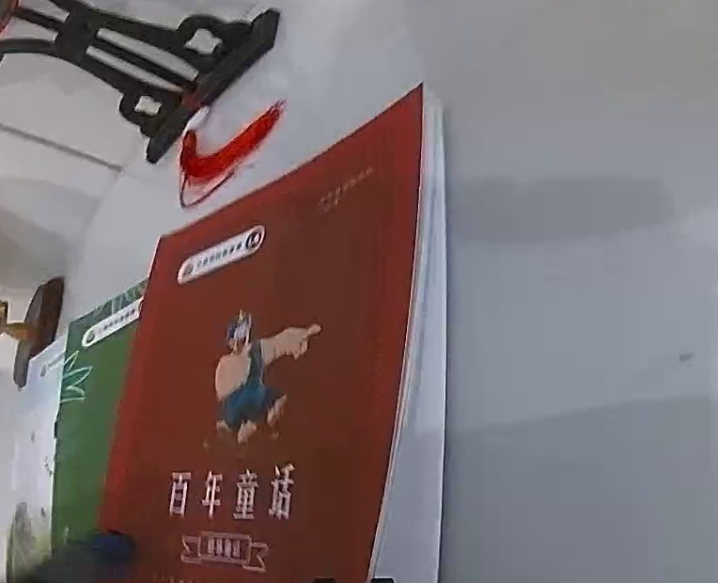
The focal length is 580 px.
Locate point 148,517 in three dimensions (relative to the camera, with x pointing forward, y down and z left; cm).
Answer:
(19.6, 8.2, 8.0)

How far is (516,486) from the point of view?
0.126 meters

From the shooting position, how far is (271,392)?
18.0 cm

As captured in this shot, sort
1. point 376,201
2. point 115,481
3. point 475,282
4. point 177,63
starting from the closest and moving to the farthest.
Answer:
point 475,282, point 376,201, point 115,481, point 177,63

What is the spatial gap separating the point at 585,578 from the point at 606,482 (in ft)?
0.070

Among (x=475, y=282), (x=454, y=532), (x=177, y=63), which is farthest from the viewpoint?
(x=177, y=63)

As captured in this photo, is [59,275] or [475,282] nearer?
[475,282]

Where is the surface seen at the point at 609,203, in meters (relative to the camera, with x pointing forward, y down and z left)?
(0.137, -0.025, -0.062)

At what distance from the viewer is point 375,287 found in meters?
0.171

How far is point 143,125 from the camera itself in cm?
42.1

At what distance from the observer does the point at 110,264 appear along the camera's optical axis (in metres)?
0.445

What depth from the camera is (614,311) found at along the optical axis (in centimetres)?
12.6

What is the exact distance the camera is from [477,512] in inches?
5.15

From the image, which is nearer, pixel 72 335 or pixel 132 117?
pixel 72 335

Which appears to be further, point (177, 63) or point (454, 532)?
point (177, 63)

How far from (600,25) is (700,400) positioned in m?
0.120

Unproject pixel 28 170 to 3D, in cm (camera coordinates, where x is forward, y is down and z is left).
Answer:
(51.6, -14.3, 32.7)

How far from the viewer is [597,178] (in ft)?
0.467

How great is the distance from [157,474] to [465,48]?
0.198 metres

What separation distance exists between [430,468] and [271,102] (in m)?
0.234

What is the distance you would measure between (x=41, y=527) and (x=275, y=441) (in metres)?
0.189

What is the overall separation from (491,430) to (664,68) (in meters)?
0.112

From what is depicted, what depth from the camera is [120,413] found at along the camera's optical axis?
0.238 metres
